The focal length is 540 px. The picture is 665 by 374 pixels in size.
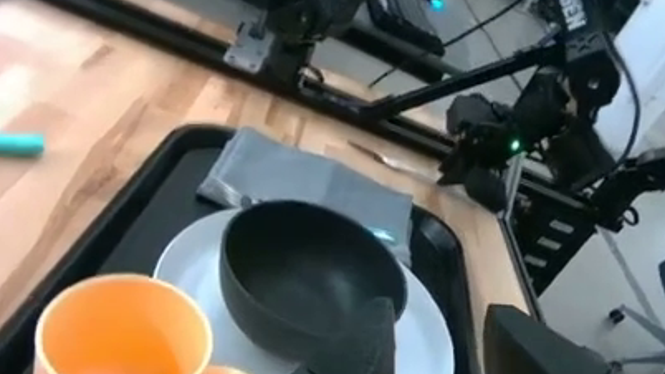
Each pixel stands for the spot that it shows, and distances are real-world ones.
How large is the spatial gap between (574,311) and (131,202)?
7.401 feet

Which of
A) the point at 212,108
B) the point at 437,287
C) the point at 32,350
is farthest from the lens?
the point at 212,108

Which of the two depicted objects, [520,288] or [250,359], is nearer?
[250,359]

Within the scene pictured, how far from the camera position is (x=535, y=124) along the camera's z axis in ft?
2.138

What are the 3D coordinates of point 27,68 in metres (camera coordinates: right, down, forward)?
(-0.344, -0.132, 0.659)

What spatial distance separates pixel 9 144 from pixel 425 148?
0.570 meters

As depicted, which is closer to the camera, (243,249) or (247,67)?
(243,249)

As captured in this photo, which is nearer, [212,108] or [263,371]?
[263,371]

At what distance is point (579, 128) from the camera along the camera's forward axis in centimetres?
62.7

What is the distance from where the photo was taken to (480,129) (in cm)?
68.6

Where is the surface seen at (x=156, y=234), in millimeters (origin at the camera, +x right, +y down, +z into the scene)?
(-153, 42, 488)

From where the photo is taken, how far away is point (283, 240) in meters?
0.474

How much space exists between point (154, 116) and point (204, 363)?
1.420 ft

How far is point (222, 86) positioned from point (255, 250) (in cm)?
40.5

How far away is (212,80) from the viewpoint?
0.800 m

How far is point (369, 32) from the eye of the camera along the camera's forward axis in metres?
1.096

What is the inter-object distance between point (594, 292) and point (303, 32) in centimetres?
226.7

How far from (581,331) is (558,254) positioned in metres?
1.472

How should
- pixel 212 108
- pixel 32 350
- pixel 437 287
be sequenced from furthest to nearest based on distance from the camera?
1. pixel 212 108
2. pixel 437 287
3. pixel 32 350

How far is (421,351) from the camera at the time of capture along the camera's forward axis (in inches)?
18.14

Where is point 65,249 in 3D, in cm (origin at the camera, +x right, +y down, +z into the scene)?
(-20.9, 5.0, 44.3)

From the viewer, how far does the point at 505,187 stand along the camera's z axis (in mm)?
738

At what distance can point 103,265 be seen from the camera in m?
0.440
